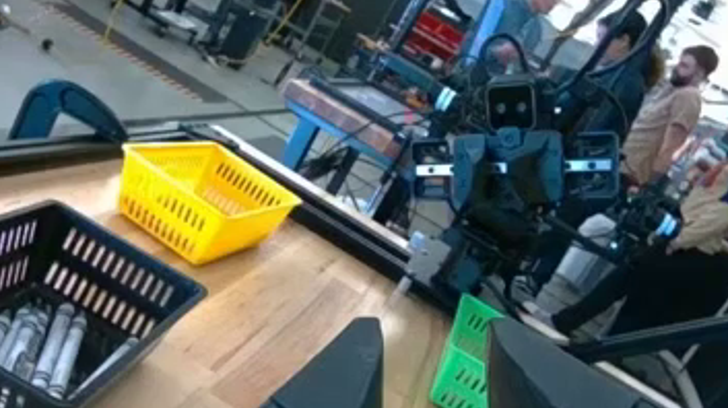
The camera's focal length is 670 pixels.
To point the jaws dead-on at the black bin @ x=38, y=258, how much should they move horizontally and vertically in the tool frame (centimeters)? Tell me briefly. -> You'd move 21.7 centimeters to the left and 9.4 centimeters down.
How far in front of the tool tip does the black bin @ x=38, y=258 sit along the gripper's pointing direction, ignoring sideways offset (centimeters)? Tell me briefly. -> 27.5 centimeters in the pointing direction.
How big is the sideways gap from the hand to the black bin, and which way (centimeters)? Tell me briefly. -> It's 21.7 centimeters to the left.
